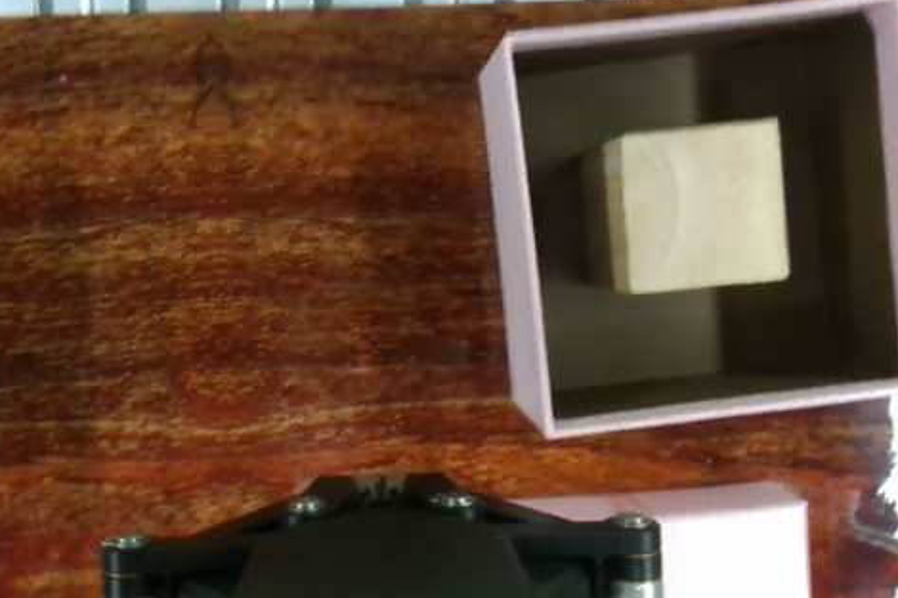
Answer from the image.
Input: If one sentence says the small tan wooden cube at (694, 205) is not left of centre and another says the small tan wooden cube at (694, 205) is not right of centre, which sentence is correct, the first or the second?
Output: The first.
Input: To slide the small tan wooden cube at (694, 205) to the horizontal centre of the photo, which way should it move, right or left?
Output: Left.
